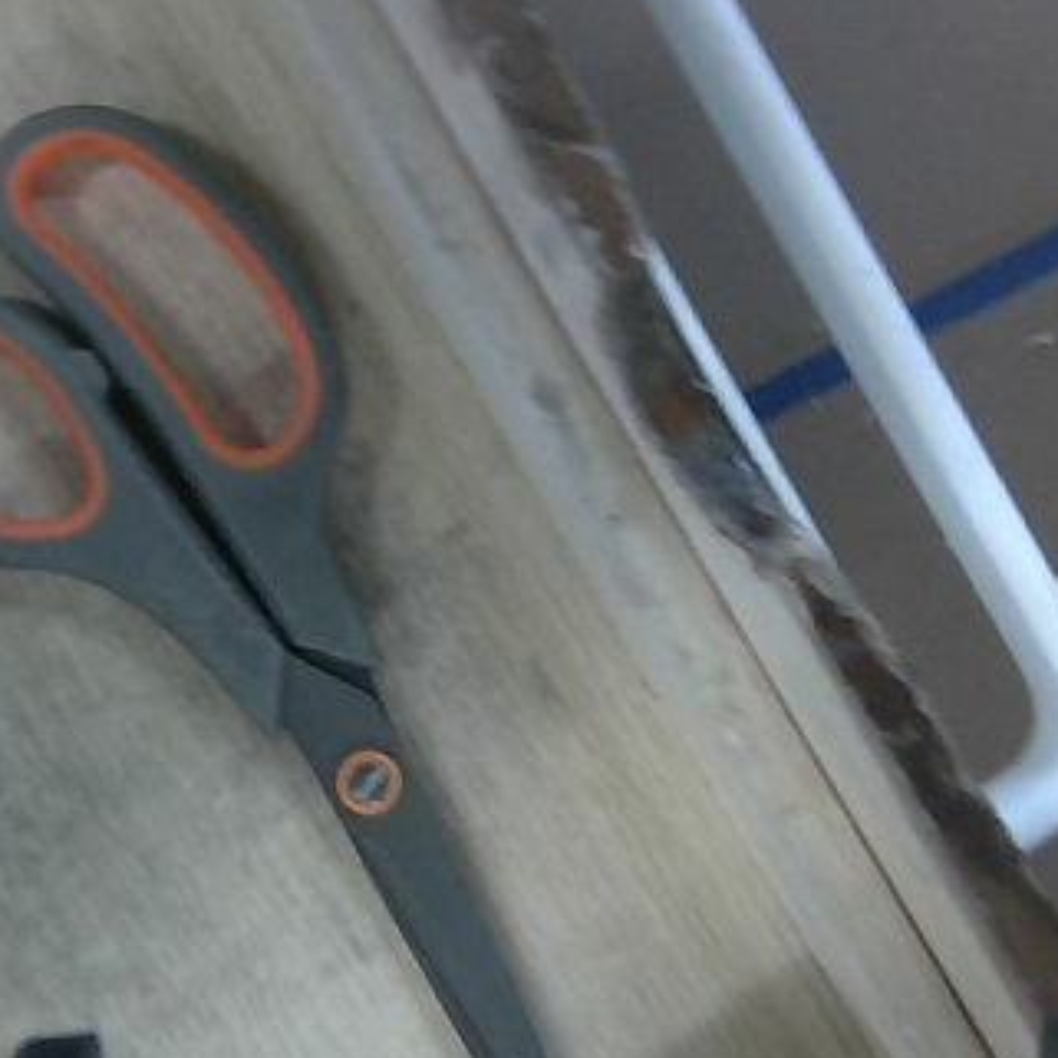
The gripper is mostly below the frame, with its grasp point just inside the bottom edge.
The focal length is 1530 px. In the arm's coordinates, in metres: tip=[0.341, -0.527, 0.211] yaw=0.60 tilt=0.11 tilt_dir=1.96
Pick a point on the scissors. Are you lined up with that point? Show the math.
Scissors: pixel (182, 380)
Where the gripper would land: (512, 850)
Gap right in the picture ≈ -0.052 m
Gap up in the picture ≈ 0.079 m
Picture right, in the arm's axes = (cos(yaw), sin(yaw)) = (cos(0.60), sin(0.60)) = (0.825, 0.565)
Picture up, in the arm's axes = (-sin(yaw), cos(yaw)) = (-0.565, 0.825)
Move = gap right * picture right + gap up * picture up = -0.052 * (0.825, 0.565) + 0.079 * (-0.565, 0.825) = (-0.088, 0.036) m
Target = tip + move = (0.341, -0.527) + (-0.088, 0.036) = (0.253, -0.491) m
Distance to move = sqrt((-0.088)^2 + 0.036^2) = 0.095 m
Lined up (within 0.02 m)? 0.095 >= 0.02, so no
